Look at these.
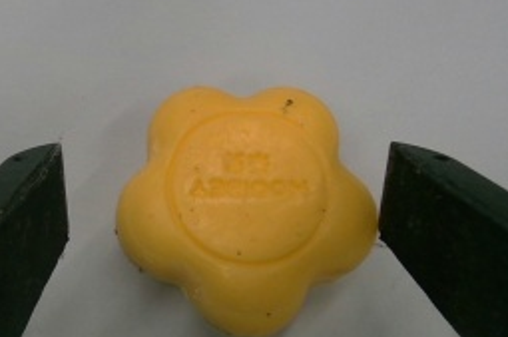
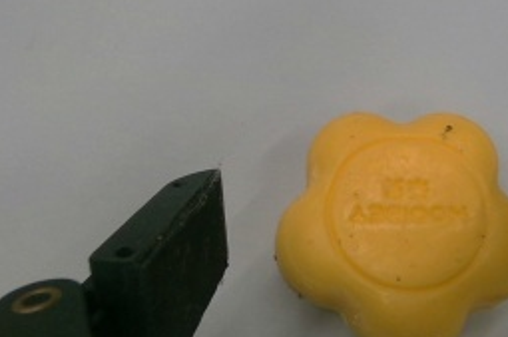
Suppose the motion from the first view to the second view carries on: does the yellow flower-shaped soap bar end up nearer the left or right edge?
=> right
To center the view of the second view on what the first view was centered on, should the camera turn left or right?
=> right
